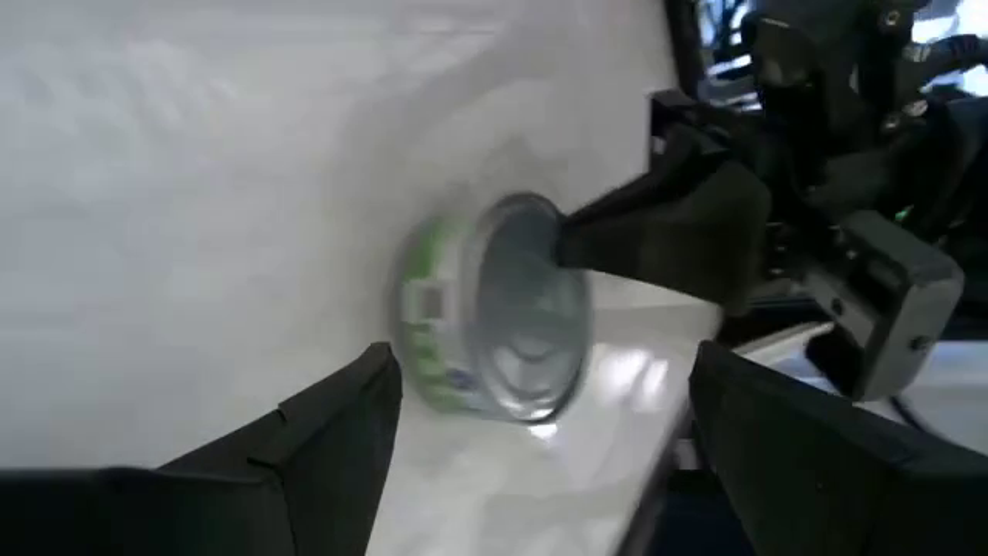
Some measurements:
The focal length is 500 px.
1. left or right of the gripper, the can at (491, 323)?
left
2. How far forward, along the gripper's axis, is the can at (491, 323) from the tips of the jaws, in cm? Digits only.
6
